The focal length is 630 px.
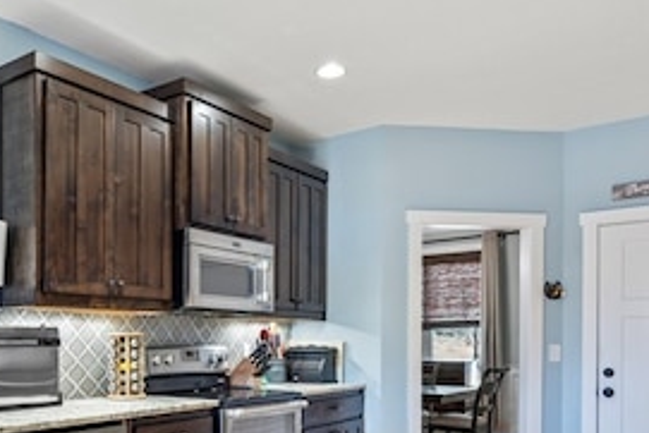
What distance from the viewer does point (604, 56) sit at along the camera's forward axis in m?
3.79

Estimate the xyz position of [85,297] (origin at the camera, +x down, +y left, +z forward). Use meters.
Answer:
(0.39, 1.15, 2.86)

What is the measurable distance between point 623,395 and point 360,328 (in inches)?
71.1

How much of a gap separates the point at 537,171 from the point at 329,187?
149 centimetres

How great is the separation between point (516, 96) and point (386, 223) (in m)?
1.12

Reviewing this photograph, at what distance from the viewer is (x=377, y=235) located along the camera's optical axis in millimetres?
4650

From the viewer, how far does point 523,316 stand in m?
4.79

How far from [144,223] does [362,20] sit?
1.46 meters

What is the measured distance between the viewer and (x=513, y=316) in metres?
7.36

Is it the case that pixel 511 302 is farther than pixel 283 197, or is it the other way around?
pixel 511 302

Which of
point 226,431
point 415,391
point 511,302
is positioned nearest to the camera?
point 226,431

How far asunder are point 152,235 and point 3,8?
125cm

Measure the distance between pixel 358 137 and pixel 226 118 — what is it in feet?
4.35

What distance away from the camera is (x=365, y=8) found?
315 centimetres

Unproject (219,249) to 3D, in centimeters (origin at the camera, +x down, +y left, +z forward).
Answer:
(21, 63, 361)

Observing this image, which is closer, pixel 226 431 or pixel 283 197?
pixel 226 431

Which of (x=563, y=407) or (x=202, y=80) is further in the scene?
(x=563, y=407)

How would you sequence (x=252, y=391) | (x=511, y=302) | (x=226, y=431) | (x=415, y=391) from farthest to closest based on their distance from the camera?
(x=511, y=302) → (x=415, y=391) → (x=252, y=391) → (x=226, y=431)

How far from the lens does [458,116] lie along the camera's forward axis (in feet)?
15.2

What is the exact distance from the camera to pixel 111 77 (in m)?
3.58

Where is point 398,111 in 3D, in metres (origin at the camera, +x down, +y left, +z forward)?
(-0.66, -0.45, 4.53)

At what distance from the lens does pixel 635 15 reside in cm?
336

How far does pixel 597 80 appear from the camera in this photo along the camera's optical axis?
13.5 ft
